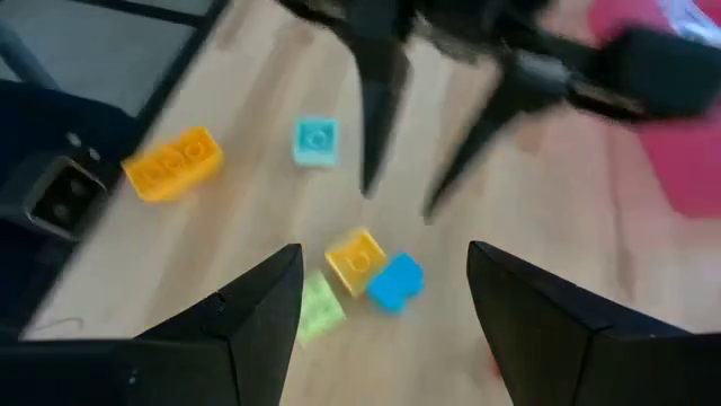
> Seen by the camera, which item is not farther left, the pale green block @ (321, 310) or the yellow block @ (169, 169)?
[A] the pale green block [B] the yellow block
A
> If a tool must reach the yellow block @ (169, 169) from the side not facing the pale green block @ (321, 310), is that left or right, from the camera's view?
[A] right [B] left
B
